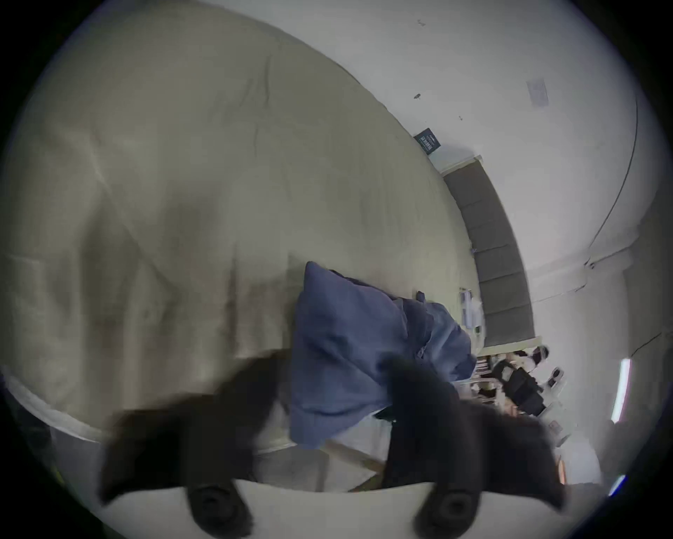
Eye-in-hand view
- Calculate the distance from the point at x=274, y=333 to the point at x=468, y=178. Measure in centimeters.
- ~140.8 cm
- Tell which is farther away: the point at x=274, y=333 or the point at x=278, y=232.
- the point at x=278, y=232
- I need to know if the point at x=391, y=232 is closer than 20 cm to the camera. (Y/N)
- N
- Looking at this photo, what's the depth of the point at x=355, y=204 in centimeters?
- ~26.9 cm
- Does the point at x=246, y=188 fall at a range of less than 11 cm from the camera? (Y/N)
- N
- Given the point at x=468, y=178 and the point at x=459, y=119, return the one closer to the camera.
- the point at x=459, y=119
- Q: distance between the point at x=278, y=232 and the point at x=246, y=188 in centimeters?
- ~5.1 cm
